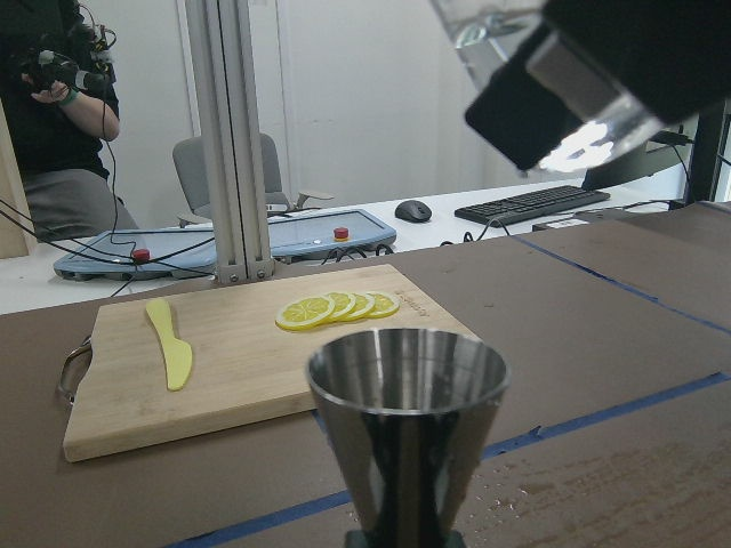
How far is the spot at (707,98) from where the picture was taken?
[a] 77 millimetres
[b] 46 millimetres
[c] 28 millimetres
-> a
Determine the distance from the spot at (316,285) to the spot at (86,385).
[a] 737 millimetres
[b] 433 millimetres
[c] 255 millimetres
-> c
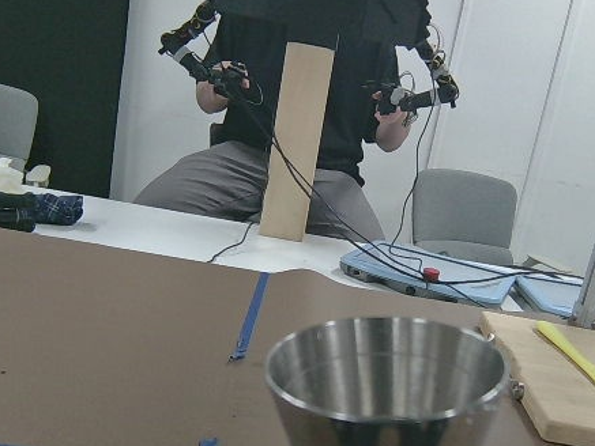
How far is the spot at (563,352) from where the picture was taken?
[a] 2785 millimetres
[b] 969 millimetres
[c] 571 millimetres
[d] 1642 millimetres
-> c
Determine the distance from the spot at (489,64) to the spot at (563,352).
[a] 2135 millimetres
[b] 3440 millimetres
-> a
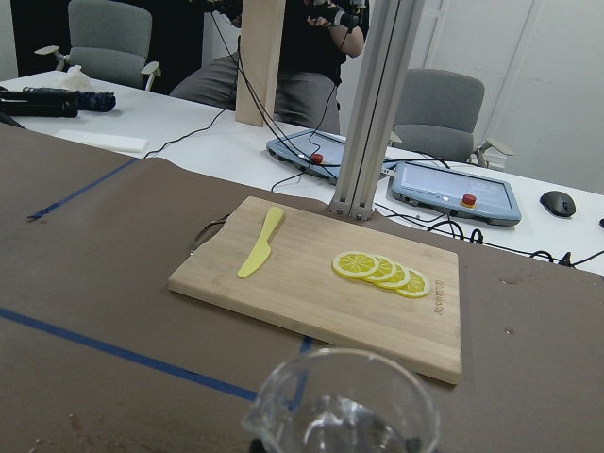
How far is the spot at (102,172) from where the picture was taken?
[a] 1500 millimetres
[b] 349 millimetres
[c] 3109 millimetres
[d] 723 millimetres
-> d
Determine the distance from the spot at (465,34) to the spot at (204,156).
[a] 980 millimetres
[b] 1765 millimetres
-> b
